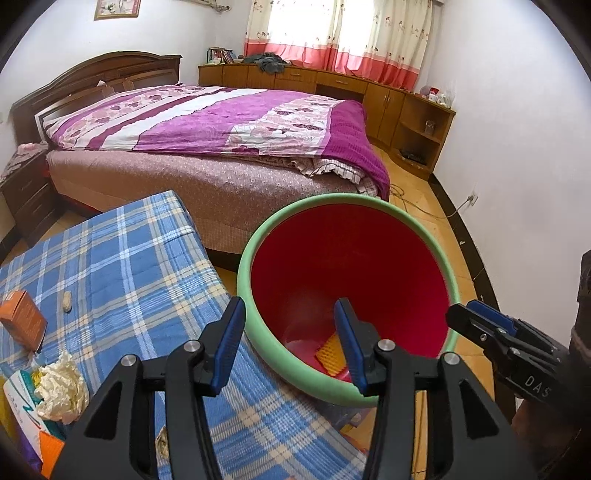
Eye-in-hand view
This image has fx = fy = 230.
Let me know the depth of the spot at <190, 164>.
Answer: 61.3 cm.
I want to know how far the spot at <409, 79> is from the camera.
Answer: 209.6 cm.
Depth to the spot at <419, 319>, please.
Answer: 24.8 cm.
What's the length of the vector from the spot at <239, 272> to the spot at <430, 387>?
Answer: 16.8 cm.
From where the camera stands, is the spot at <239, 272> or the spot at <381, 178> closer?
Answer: The spot at <239, 272>.
